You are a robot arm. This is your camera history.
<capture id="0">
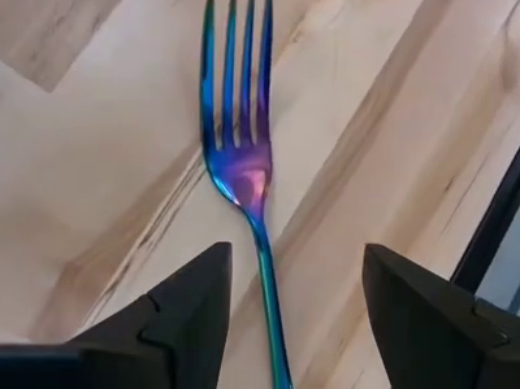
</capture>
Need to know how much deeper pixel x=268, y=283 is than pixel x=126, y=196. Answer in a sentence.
Compared with pixel x=126, y=196, pixel x=268, y=283 is farther from the lens by 2.4 cm.

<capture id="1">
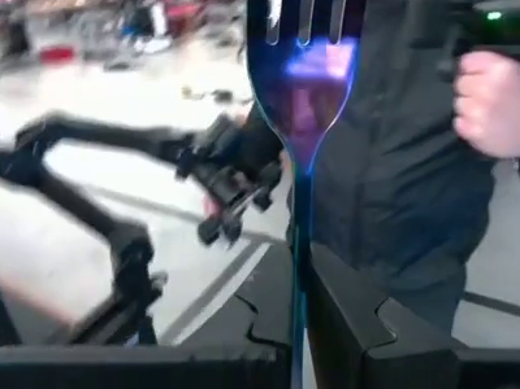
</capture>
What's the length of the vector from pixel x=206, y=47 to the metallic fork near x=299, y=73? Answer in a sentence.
The real-world distance between pixel x=206, y=47 and the metallic fork near x=299, y=73 is approximately 499.1 cm.

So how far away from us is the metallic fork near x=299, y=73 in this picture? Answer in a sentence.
The distance between the lens and the metallic fork near x=299, y=73 is 10.0 cm.

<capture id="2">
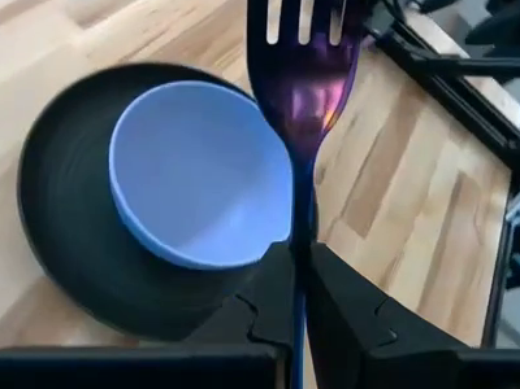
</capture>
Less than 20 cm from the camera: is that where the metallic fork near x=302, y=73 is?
Yep

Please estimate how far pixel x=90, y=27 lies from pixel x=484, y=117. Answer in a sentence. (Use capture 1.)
The distance separating pixel x=90, y=27 and pixel x=484, y=117 is roughly 460.1 cm.

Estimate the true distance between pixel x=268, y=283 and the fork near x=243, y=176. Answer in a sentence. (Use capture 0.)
The straight-line distance between pixel x=268, y=283 and the fork near x=243, y=176 is 4.0 cm.

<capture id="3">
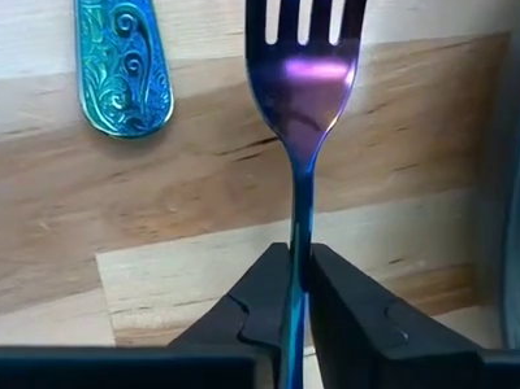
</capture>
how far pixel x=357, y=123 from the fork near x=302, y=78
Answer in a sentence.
The Euclidean distance from pixel x=357, y=123 to the fork near x=302, y=78 measures 2.3 cm.

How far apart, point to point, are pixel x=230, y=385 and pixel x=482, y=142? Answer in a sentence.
The distance separating pixel x=230, y=385 and pixel x=482, y=142 is roughly 11.5 cm.

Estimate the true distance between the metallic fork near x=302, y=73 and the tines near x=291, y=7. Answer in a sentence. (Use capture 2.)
Measured point to point, the metallic fork near x=302, y=73 and the tines near x=291, y=7 are 1.5 cm apart.

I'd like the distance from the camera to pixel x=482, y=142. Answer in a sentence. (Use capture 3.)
Pixel x=482, y=142 sits 12.2 cm from the camera.

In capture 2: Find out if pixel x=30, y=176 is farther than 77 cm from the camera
Nope

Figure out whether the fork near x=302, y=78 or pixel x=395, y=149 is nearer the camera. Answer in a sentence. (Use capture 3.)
Comparing pixel x=395, y=149 and the fork near x=302, y=78, the smaller distance from the camera belongs to the fork near x=302, y=78.

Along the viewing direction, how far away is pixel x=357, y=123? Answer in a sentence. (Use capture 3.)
The distance from the camera to pixel x=357, y=123 is 11.2 cm.

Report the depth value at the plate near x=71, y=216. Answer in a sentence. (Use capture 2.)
The plate near x=71, y=216 appears at a camera distance of 31.9 cm.

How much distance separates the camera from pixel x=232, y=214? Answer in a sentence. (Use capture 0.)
Relative to the camera, pixel x=232, y=214 sits at a depth of 14.6 cm.

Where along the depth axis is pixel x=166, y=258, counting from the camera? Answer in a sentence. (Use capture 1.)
The depth of pixel x=166, y=258 is 242.0 cm.

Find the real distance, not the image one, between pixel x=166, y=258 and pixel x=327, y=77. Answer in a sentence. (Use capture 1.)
The real-world distance between pixel x=166, y=258 and pixel x=327, y=77 is approximately 241.7 cm.

